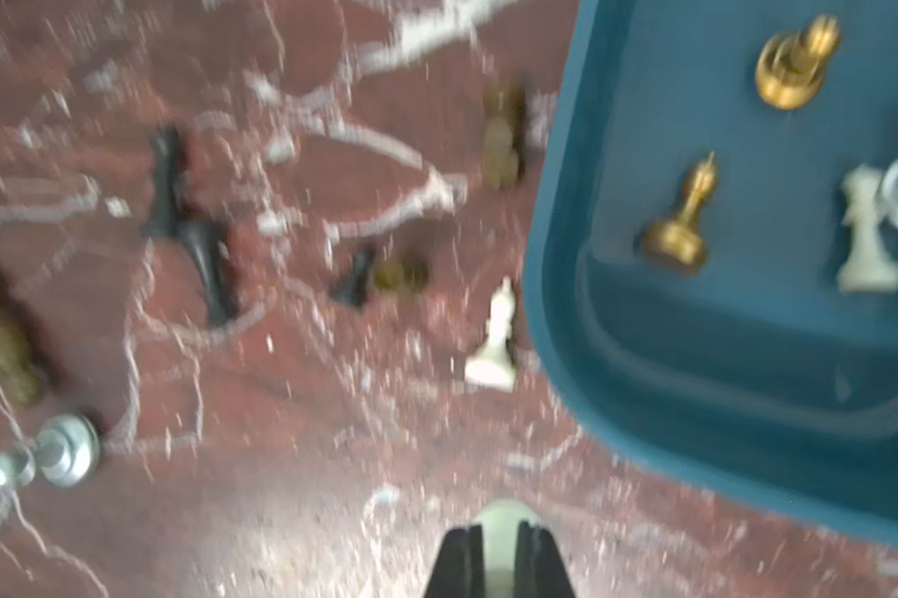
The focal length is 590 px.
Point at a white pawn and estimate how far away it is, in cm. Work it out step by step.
Location: (867, 270)
Opposite edges: (869, 291), (871, 167)
Size in pixels = sqrt((871 - 869)^2 + (291 - 167)^2) = 124 px
True size ≈ 4.3 cm
Depth = focal length * true size / size in pixels = 590 * 4.3 / 124 = 20.5 cm
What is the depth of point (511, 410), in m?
0.235
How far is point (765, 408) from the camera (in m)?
0.218
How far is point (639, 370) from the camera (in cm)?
22.6
